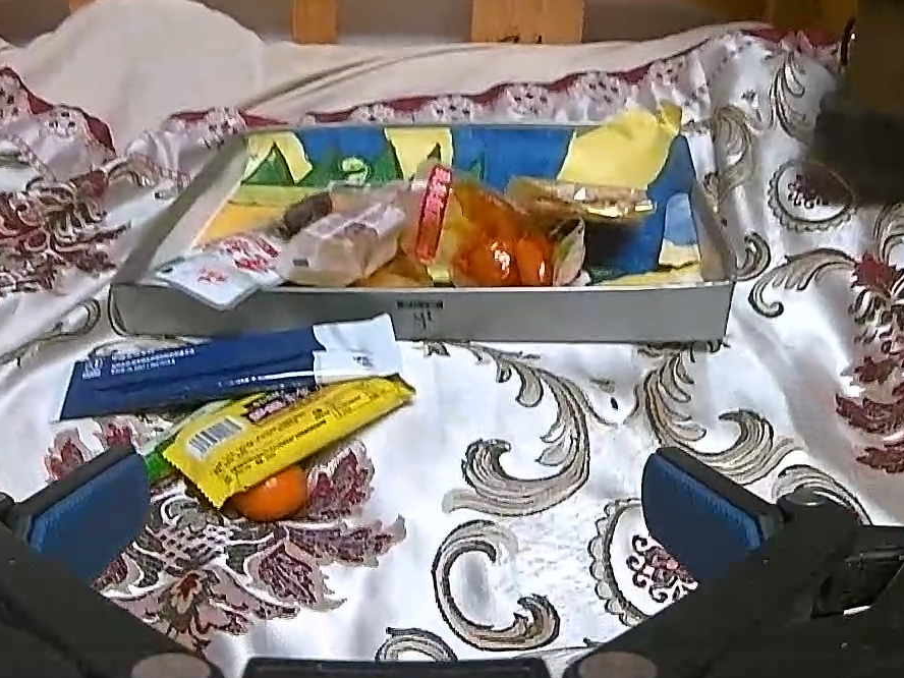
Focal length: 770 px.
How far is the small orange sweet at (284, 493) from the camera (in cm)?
33.4
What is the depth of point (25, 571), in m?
0.070
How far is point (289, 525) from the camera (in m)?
0.310
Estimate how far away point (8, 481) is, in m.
0.308
